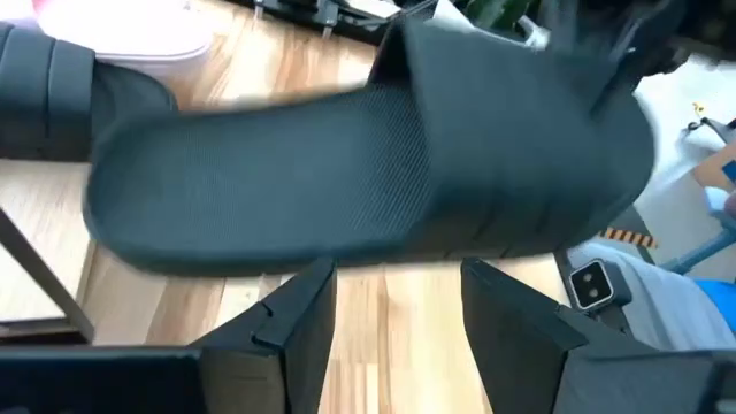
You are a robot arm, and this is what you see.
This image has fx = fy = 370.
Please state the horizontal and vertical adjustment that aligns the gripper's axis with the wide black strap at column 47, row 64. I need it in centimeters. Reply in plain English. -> In the gripper's frame, pointing the fingers straight at the wide black strap at column 47, row 64 calls for a shift of 23.5 cm left and 6.3 cm up.
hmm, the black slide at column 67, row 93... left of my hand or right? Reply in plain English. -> The side of the gripper that the black slide at column 67, row 93 is on is the left.
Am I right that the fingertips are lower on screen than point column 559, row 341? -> No.
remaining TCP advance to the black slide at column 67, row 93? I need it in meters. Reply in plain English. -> The remaining forward travel before the fingers are even with the black slide at column 67, row 93 is 0.170 m.
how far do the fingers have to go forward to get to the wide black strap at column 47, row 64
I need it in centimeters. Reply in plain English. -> Ignoring sideways offset, the wide black strap at column 47, row 64 is ahead of the fingertips along the tool axis by 17.8 cm.
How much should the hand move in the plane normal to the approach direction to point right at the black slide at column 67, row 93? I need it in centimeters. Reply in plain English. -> To center the black slide at column 67, row 93 on the tool axis, the gripper moves 22.1 cm left and 4.4 cm up.
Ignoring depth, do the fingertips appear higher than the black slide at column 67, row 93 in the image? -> No.
